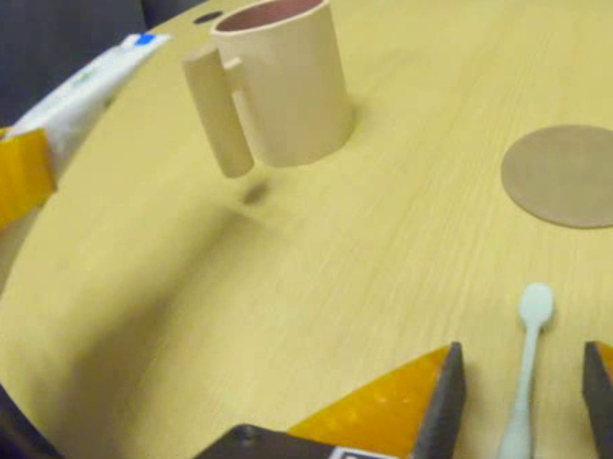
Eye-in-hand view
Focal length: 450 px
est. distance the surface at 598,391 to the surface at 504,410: 1.7 in
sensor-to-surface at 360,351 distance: 7.1 in
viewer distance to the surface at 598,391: 4.0 in
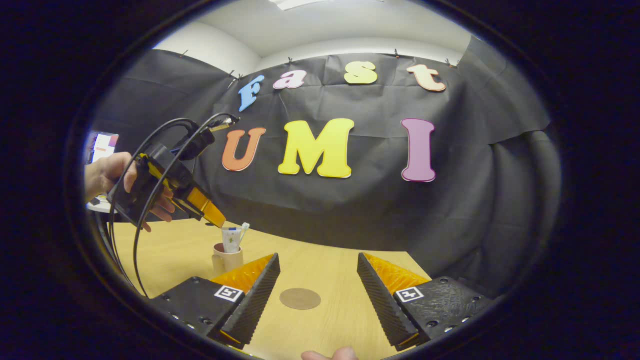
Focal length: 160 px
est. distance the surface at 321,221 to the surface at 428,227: 18.7 in
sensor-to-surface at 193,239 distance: 18.7 in
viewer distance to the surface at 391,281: 3.3 in
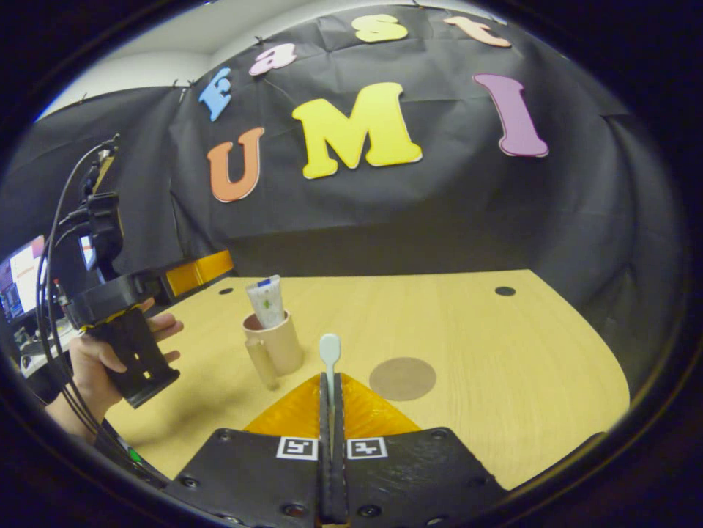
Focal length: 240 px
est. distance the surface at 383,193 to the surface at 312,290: 14.5 in
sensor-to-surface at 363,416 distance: 3.6 in
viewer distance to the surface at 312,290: 26.4 in
